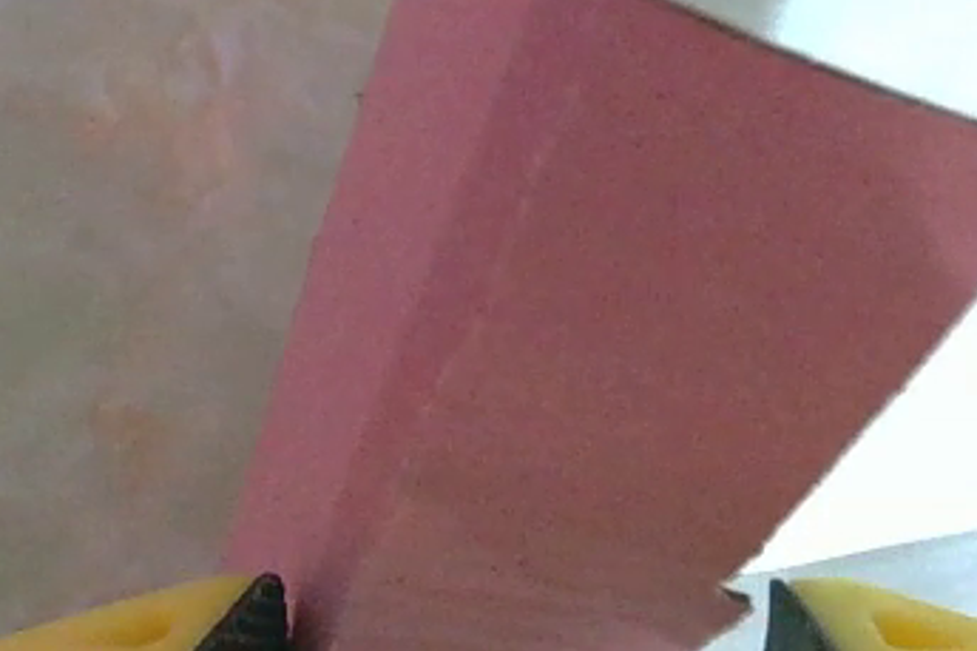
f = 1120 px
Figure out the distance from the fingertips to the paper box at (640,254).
Roughly 1.7 in.
